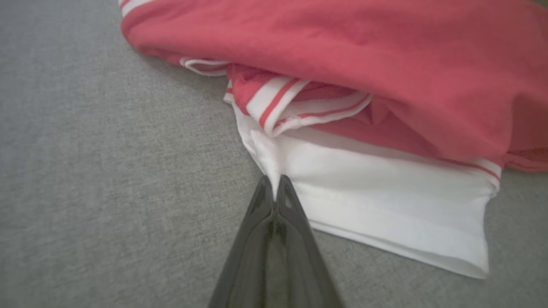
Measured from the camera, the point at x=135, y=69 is 12.2 cm away.
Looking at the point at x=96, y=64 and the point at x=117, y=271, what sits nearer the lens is the point at x=117, y=271.
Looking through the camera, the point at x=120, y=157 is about 9.4 cm away.
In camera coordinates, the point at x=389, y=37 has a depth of 10.2 cm.
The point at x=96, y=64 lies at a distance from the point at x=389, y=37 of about 16.5 cm.
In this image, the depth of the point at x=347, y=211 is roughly 10.1 cm.
